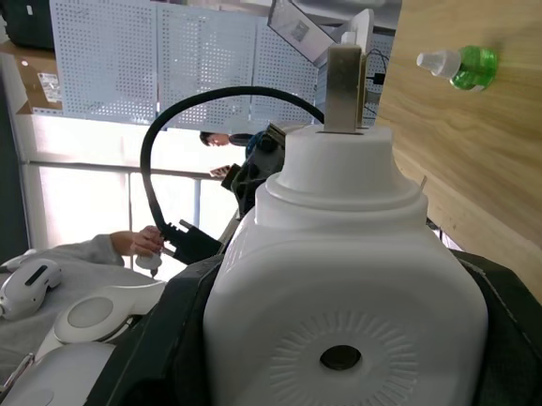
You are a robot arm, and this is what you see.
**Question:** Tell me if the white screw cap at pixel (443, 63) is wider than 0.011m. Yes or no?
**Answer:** Yes.

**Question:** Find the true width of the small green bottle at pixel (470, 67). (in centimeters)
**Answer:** 3.8cm.

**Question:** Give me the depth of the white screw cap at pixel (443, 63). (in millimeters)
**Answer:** 376mm.

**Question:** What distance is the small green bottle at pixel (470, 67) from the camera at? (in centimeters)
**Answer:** 37.7cm.

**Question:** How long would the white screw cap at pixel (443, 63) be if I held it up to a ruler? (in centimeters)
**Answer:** 4.4cm.

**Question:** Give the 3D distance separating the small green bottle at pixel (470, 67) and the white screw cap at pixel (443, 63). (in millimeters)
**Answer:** 29mm.

